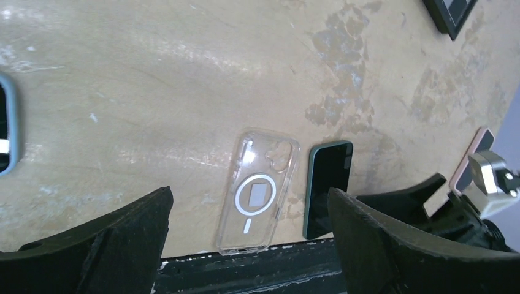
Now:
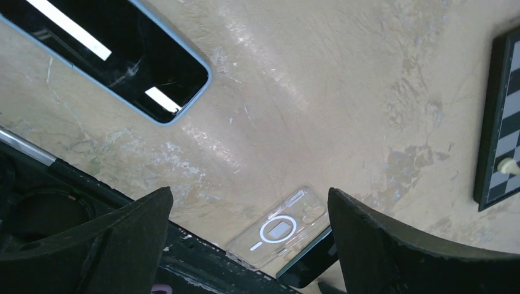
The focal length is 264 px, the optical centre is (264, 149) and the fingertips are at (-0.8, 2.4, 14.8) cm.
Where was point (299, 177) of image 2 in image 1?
[232, 128]
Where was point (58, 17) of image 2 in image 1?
out of view
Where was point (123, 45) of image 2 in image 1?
out of view
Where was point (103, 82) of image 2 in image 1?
out of view
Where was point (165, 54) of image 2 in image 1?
out of view
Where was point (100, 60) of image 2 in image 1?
out of view
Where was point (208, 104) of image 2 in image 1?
[47, 116]
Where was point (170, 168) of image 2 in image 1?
[74, 212]
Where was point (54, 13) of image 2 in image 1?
out of view
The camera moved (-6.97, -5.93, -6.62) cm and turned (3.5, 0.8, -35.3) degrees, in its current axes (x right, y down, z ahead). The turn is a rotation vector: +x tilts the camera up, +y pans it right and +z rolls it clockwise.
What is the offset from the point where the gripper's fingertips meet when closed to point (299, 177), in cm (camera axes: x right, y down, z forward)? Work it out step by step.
In image 1: (232, 128)
Lens distortion: small
Without the rotation = (232, 128) rotated by (-3.5, -0.8, 35.3) degrees = (242, 127)
Shift in x = 242 - 299 = -57 px
Pixels from centre = 242 - 264 = -22 px
Depth = (focal length * move right - pixels from centre * move ahead) / shift = (264 * (-6.97) - (-22) * (-6.62)) / (-57) = (-1840.08 - 145.64) / (-57) = -1985.72 / (-57) = 34.8 cm
Right of the camera = (x - centre x) * depth / focal length = (299 - 264) * 34.8 / 264 = 4.6 cm
Down from the camera = (y - centre y) * depth / focal length = (177 - 149) * 34.8 / 264 = 3.7 cm
Offset = (right, down, depth) - fingertips = (4.6, 3.7, 34.8) - (-0.8, 2.4, 14.8) = (5.4, 1.3, 20.0) cm
Is that point where the fingertips would close? no
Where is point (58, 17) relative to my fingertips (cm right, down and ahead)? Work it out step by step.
In image 1: out of view, so can't triangulate
Depth by eye: about 19.3 cm
Right of the camera: about -15.2 cm
Down from the camera: about -9.8 cm
Offset = (right, down, depth) - fingertips = (-15.2, -9.8, 19.3) - (-0.8, 2.4, 14.8) = (-14.4, -12.2, 4.5) cm
Is that point where the fingertips would close? no
